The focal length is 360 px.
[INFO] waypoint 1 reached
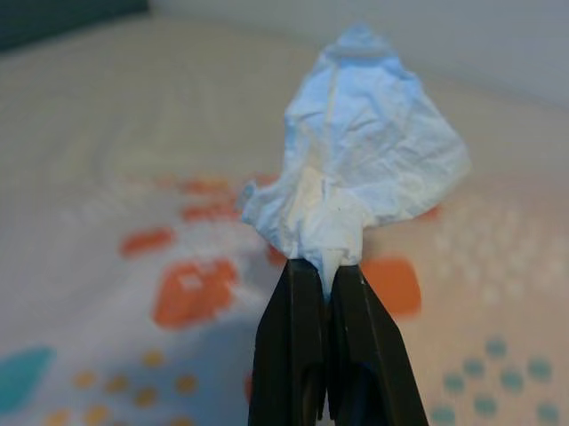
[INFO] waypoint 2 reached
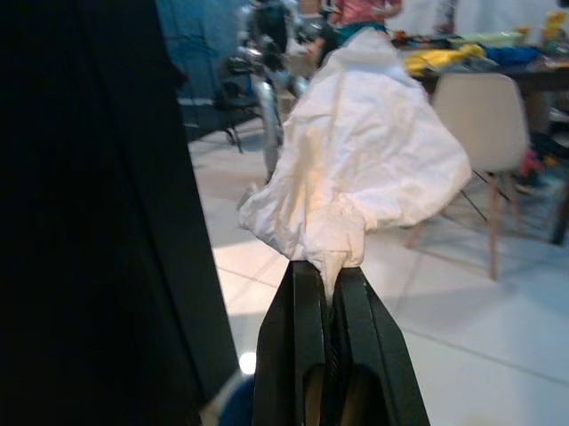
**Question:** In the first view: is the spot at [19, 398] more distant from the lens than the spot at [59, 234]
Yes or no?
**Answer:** No.

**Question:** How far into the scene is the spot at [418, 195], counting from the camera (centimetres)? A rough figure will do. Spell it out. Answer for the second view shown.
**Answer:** Twelve centimetres.

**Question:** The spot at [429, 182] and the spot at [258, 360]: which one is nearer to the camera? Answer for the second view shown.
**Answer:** The spot at [258, 360].

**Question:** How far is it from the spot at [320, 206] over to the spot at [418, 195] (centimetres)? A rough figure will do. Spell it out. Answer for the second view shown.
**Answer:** Three centimetres.

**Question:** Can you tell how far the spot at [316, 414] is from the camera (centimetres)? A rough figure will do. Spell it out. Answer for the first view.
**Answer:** Seven centimetres.

